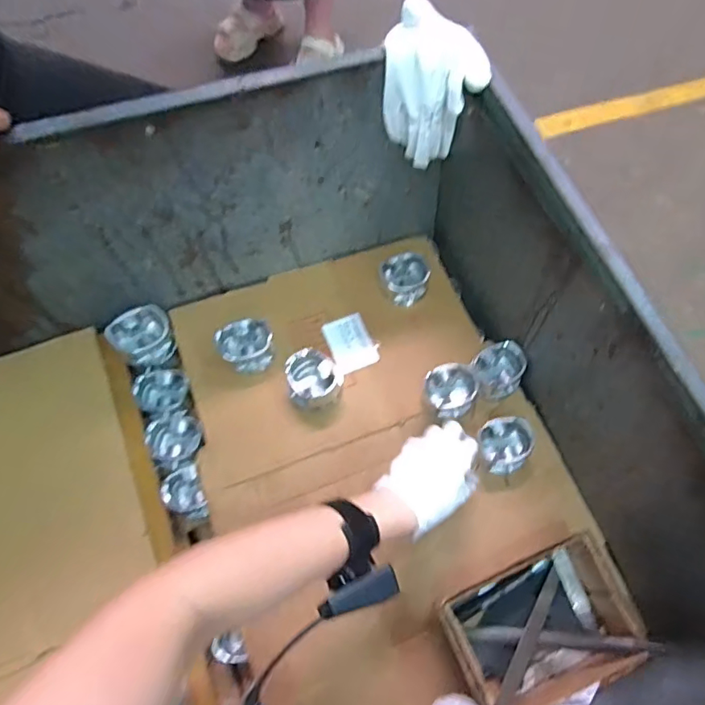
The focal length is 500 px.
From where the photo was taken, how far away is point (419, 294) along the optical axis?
31.50 inches

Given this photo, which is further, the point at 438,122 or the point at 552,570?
the point at 438,122

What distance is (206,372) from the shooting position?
77.0 centimetres

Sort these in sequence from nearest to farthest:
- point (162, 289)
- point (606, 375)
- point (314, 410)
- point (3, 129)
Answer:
point (606, 375), point (3, 129), point (314, 410), point (162, 289)

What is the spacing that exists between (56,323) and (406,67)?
590 millimetres

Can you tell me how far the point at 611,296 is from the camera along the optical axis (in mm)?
467

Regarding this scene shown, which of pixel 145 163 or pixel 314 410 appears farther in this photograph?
pixel 314 410

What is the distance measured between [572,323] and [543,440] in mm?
210

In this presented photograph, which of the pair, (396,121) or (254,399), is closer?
(396,121)

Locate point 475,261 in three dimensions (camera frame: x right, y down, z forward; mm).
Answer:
(194, -138, 776)

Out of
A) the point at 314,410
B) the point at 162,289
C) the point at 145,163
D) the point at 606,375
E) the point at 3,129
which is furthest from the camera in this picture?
the point at 162,289

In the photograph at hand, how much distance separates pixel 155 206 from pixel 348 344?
303 millimetres

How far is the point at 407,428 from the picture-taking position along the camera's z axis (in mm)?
702

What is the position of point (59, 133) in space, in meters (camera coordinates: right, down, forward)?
(-0.287, -0.214, 0.586)

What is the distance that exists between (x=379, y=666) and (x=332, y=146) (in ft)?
2.166

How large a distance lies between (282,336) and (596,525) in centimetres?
53.5

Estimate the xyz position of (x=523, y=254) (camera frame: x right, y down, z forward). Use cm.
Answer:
(21.3, -11.8, 60.9)

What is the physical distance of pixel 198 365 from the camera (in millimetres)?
776

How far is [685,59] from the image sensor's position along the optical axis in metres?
1.631

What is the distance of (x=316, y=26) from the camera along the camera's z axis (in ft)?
5.406

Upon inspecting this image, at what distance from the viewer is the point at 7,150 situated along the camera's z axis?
580 millimetres

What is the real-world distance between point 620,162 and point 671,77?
0.406 meters

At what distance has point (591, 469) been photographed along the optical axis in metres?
0.616
